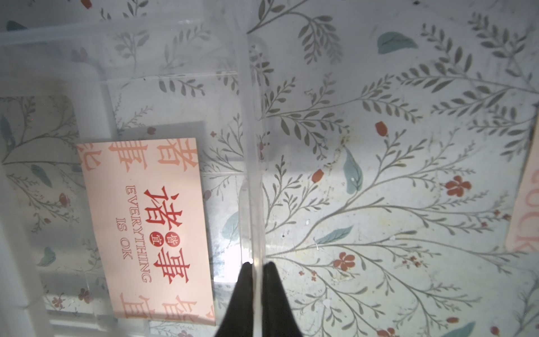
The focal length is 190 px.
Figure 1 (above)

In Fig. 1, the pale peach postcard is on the left.
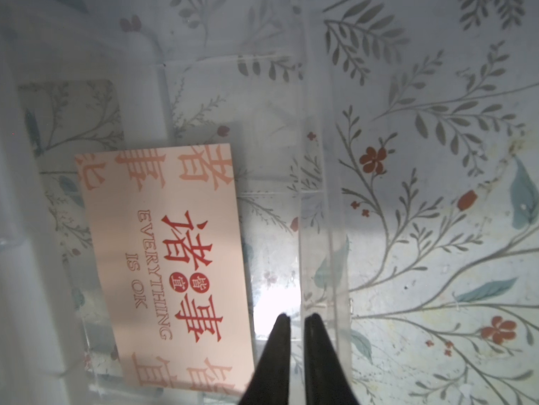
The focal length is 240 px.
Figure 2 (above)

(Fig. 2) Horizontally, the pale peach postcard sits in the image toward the left.
